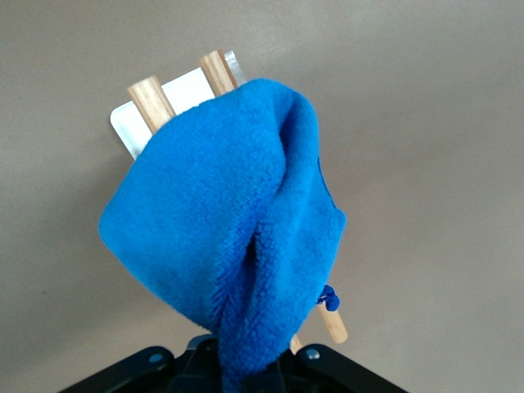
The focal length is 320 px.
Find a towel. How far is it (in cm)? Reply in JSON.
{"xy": [230, 230], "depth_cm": 10.5}
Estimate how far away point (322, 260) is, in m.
0.122
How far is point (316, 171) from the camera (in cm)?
13.1
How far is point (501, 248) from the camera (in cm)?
45.6
